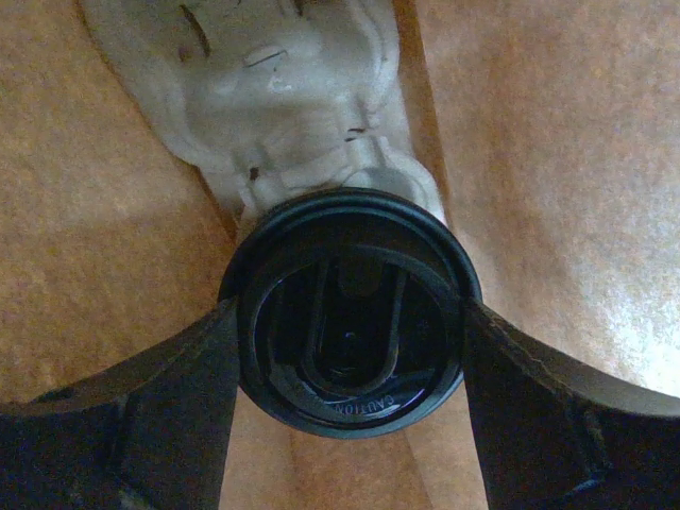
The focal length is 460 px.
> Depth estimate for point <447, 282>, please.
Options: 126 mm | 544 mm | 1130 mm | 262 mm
126 mm
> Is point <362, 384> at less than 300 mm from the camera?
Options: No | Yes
Yes
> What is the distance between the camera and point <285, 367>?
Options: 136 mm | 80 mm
136 mm
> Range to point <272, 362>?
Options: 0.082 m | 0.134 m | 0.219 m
0.134 m
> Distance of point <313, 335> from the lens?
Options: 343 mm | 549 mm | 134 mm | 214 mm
134 mm
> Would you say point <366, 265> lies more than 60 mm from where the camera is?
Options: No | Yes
Yes
